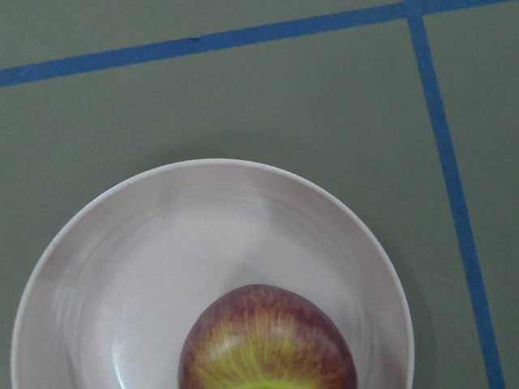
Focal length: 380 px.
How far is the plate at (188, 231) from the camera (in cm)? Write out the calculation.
Actual size: about 18.3 cm
Edges: (32, 273), (396, 273)
Size in pixels = 396 - 32 = 364 px
Distance = focal length * actual size / size in pixels = 380 * 18.3 / 364 = 19.1 cm
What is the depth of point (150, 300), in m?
0.21
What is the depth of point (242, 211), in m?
0.21
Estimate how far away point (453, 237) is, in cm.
23.0
